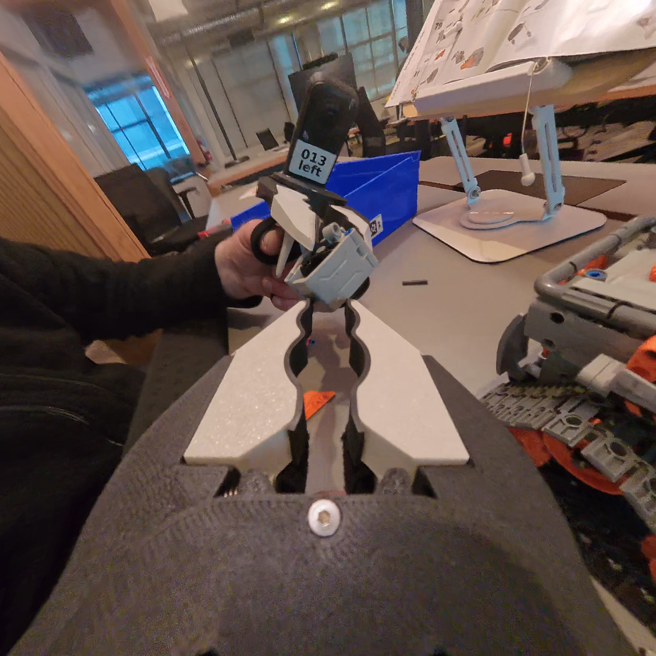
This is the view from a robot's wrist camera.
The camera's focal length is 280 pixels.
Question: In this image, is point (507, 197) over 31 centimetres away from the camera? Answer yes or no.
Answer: Yes

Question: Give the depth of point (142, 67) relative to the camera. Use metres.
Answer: About 4.194 metres

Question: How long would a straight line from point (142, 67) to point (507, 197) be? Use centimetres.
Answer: About 614.9 centimetres

